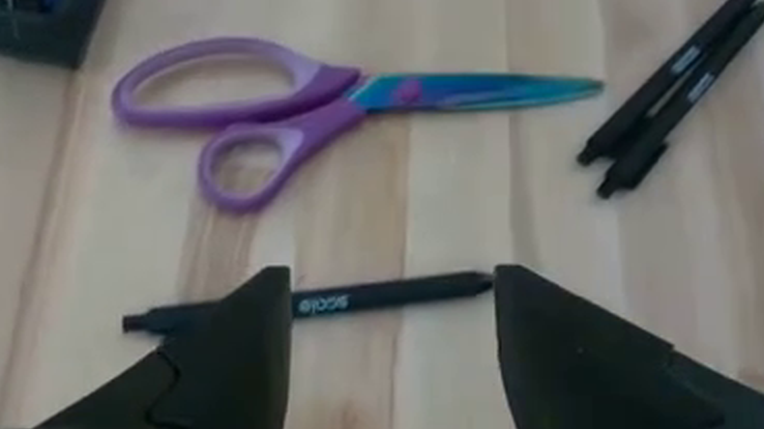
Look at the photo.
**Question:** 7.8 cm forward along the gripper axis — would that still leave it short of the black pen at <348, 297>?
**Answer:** Yep.

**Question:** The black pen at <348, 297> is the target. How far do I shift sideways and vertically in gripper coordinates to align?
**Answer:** Left 0.4 cm / down 8.5 cm.

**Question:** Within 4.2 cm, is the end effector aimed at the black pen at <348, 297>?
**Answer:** Nope.

